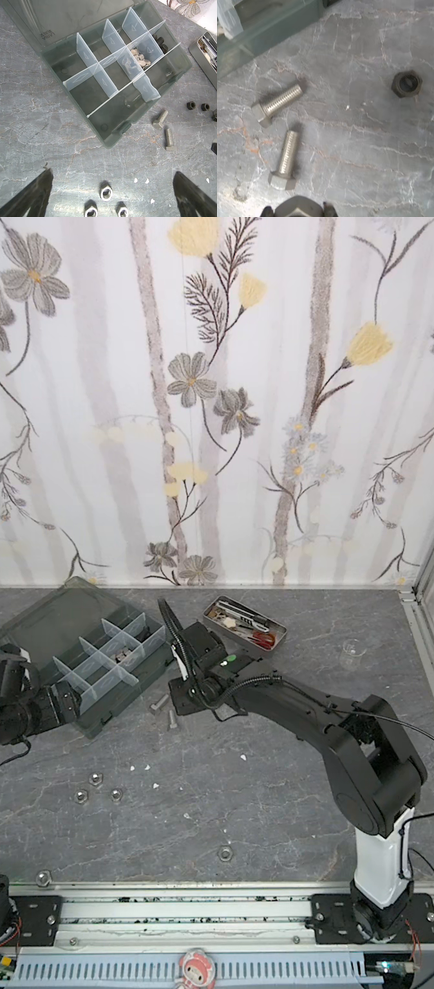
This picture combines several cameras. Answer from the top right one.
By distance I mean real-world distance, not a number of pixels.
The distance of the spot at (233, 52) from the spot at (320, 156) is about 121 millimetres.
The spot at (233, 52) lies at roughly 158 millimetres from the camera.
Looking through the camera, the spot at (248, 91) is about 197 millimetres away.
From the lens, the spot at (375, 198) is about 185 millimetres away.
The spot at (220, 192) has a depth from the camera of 192 millimetres.
The estimated distance from the spot at (311, 36) to the spot at (375, 198) is 158 millimetres.
As far as I can tell, the spot at (311, 36) is 196 millimetres from the camera.
